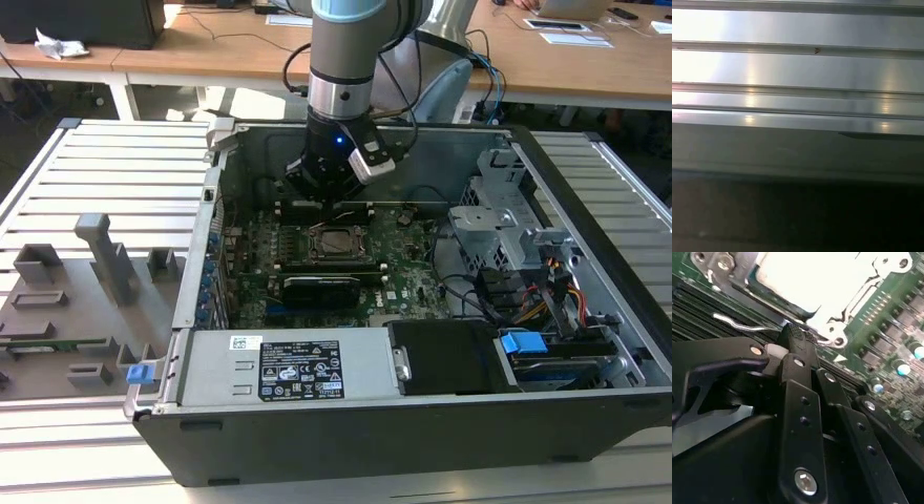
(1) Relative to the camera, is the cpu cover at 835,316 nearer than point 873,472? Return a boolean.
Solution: False
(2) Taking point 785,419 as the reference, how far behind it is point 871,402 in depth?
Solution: 1.7 inches.
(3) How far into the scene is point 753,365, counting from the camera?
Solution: 4.1 inches.
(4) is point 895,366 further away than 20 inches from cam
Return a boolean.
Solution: False
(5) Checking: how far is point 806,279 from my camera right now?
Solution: 5.8 inches.
